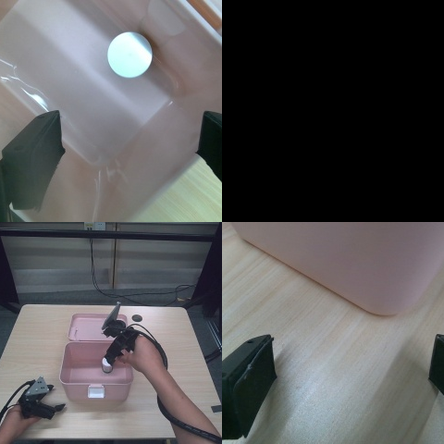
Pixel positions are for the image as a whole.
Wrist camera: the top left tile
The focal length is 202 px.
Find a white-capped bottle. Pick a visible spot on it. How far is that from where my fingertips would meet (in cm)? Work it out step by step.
Where the fingertips would meet: pixel (128, 122), depth ≈ 11.2 cm
White-capped bottle: pixel (130, 54), depth ≈ 18.0 cm
Forward = object depth − fingertip depth = 18.0 − 11.2 = 6.8 cm
Right of the fingertips ≈ 0.7 cm
Down from the fingertips ≈ -5.7 cm
Distance = √(forward² + right² + down²) = √(6.8² + 0.7² + (-5.7)²) = 8.9 cm
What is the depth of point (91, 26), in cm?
23.0
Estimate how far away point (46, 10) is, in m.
0.23
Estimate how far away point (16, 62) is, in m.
0.24
